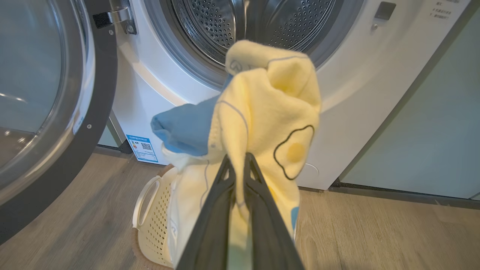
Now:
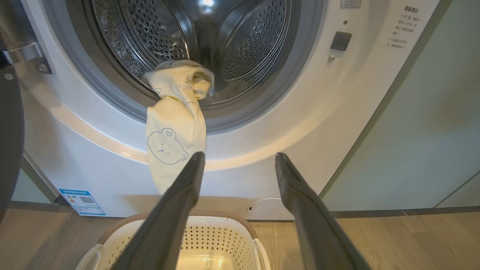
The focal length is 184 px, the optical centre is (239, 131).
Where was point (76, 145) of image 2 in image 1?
[147, 96]
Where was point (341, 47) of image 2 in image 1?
[385, 16]
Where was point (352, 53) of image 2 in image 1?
[395, 22]
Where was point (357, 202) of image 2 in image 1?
[386, 179]
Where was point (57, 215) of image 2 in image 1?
[119, 160]
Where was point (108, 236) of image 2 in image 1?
[165, 172]
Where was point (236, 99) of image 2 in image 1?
hidden
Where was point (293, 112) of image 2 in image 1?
[332, 79]
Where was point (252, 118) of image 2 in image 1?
hidden
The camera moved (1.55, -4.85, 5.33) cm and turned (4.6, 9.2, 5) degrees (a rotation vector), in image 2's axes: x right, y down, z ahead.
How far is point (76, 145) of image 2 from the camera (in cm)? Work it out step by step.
Match in image 1: (147, 96)
Lens distortion: too large to triangulate
Estimated depth ≈ 30.1 cm
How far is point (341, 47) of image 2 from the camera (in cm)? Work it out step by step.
Match in image 1: (385, 16)
Lens distortion: too large to triangulate
Estimated depth ≈ 24.4 cm
